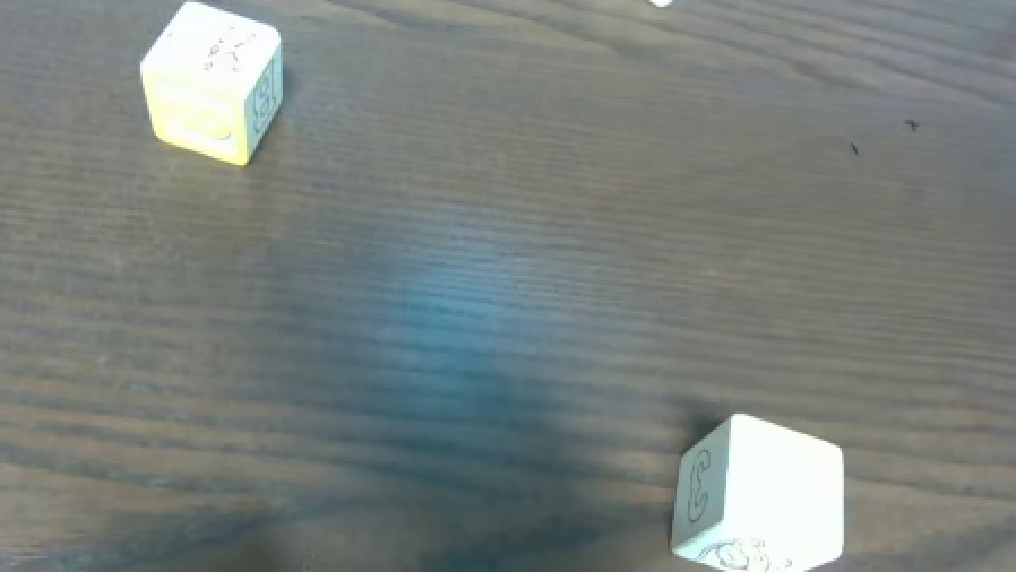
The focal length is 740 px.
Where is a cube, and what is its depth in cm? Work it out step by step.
Pixel: (759, 475)
Endpoints: (679, 475), (843, 527)
Size in pixels = √((843 - 679)² + (527 - 475)²) = 172 px
True size ≈ 4.1 cm
Depth = focal length · true size / size in pixels = 740 · 4.1 / 172 = 17.6 cm
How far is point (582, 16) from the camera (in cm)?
29.4
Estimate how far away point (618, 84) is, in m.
0.28
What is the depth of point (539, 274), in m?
0.23
